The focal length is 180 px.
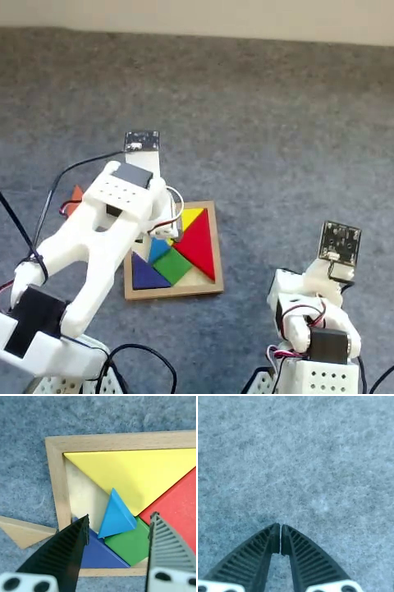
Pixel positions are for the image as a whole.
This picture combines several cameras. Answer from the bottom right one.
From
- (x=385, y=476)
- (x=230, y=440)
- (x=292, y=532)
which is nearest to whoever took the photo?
(x=292, y=532)

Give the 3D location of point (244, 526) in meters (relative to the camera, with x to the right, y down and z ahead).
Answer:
(-0.040, 0.025, 0.142)

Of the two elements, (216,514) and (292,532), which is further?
(216,514)

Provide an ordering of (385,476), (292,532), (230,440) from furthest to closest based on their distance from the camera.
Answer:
(230,440) > (385,476) > (292,532)

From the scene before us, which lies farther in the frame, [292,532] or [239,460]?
[239,460]

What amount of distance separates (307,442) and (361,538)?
0.276 feet

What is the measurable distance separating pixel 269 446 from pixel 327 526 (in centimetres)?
7.9

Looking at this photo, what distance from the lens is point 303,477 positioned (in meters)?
0.144

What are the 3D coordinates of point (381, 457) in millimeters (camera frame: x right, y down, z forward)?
(64, -27, 140)

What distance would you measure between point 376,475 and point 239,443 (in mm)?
113

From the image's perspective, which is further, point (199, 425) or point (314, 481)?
point (199, 425)

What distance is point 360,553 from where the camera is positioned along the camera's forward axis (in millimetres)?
131

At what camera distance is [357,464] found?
14.1cm

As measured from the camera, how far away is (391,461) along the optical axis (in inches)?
5.47

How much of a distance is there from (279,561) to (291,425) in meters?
0.109

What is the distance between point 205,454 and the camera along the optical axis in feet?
0.518

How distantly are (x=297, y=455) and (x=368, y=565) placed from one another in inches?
3.80

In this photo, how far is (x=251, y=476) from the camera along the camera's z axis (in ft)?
0.487

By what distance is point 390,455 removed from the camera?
0.458ft

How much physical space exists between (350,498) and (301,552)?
0.199 feet

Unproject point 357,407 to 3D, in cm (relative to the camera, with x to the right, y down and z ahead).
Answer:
(5.0, -7.1, 15.2)

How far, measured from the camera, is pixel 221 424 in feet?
0.534

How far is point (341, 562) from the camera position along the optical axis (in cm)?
13.1
